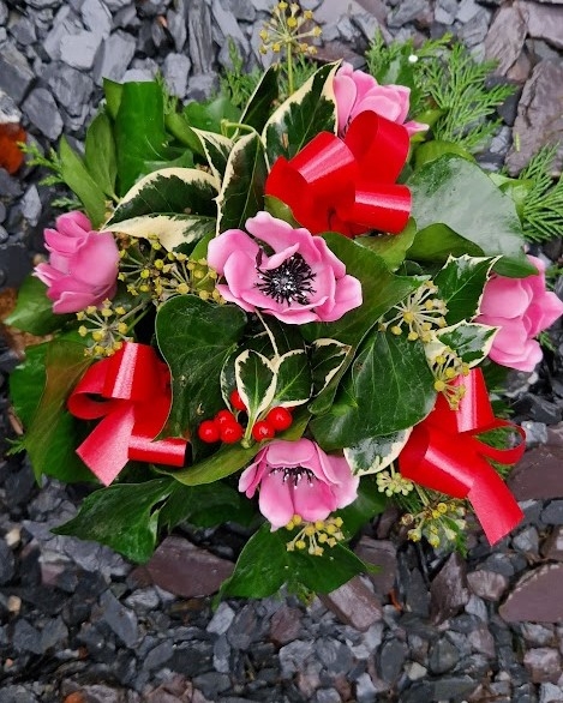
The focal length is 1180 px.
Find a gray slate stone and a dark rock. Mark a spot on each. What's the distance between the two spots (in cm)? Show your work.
Gray slate stone: pixel (114, 56), depth ≈ 80.7 cm
Dark rock: pixel (187, 569), depth ≈ 81.7 cm
Gap in the image plane ≈ 35.4 cm
Depth gap = 81.7 − 80.7 = 1.0 cm
Distance = √(gap in the image plane² + depth gap²) = √(35.4² + 1.0²) = 35.4 cm
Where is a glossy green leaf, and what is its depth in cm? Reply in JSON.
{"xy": [196, 358], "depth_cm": 63.1}
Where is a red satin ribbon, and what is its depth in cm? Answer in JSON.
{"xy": [465, 457], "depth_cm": 66.2}
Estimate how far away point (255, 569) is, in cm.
73.1
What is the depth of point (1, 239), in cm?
81.1
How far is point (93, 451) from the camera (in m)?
0.672
